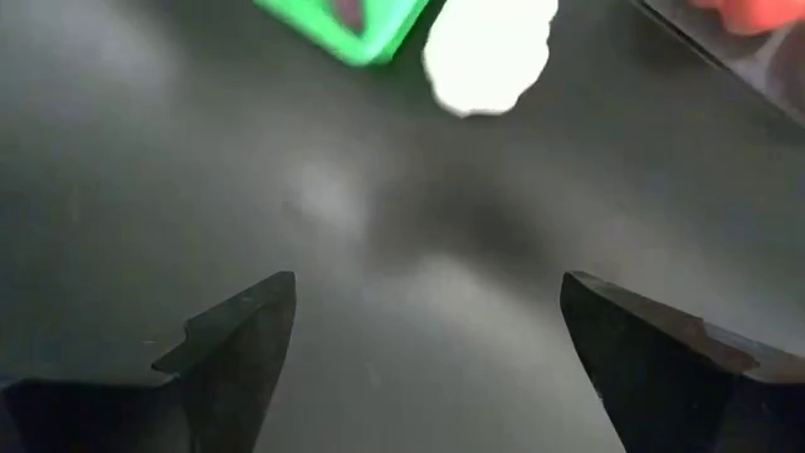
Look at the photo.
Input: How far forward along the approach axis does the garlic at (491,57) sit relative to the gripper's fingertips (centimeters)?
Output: 10.5 cm
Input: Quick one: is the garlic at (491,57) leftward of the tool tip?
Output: no
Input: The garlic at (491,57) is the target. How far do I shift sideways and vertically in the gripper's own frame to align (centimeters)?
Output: 3.1 cm right, 6.2 cm up
